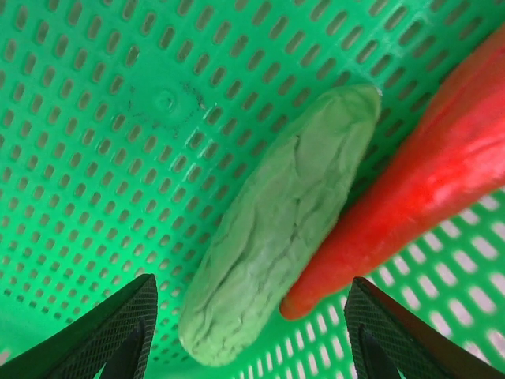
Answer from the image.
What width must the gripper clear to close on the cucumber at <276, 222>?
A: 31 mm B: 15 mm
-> A
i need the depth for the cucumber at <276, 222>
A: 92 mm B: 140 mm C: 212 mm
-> A
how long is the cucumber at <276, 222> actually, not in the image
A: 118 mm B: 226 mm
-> A
